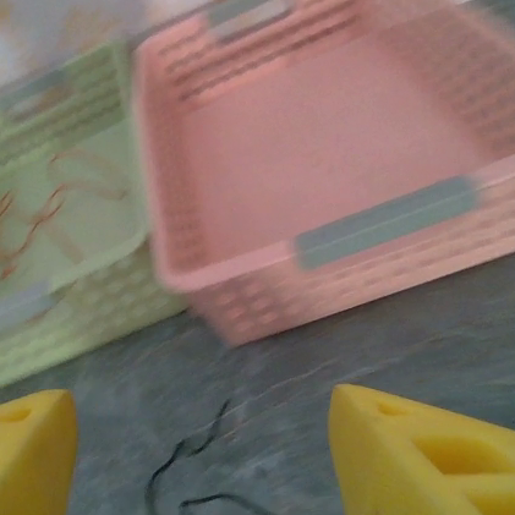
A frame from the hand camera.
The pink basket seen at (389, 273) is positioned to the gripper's right.
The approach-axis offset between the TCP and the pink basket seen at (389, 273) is 14.4 cm.
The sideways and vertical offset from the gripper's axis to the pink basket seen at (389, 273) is 9.9 cm right and 5.7 cm down.
